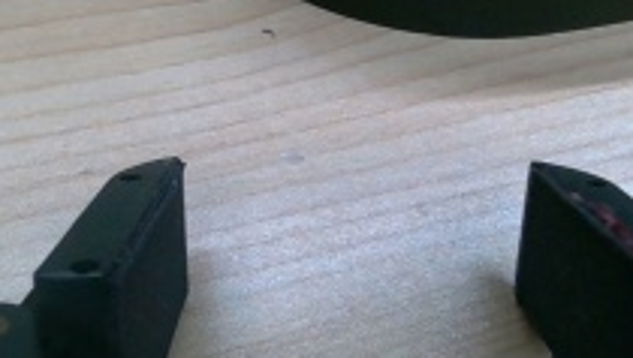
Input: Estimate, in the real 3D scene, the distance from pixel <369, 154> to pixel <628, 163>.
Output: About 1.9 inches
Input: Does pixel <218, 344> appear closer to the camera than pixel <522, 82> in this picture? Answer yes or no.
Output: Yes
Input: i need the depth for pixel <628, 163>
Output: About 4.8 inches
